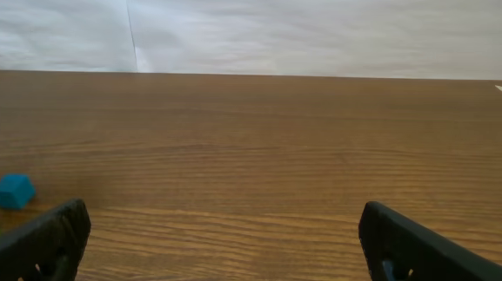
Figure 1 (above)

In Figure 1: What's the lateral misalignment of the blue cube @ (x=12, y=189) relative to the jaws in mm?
left by 232 mm

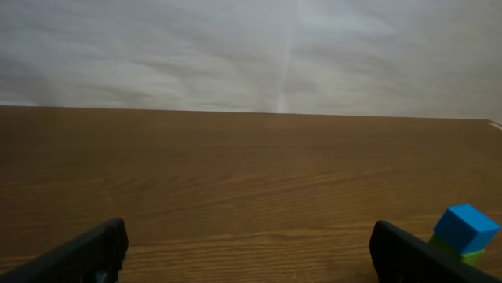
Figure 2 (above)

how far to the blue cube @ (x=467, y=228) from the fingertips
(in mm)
approx. 200 mm

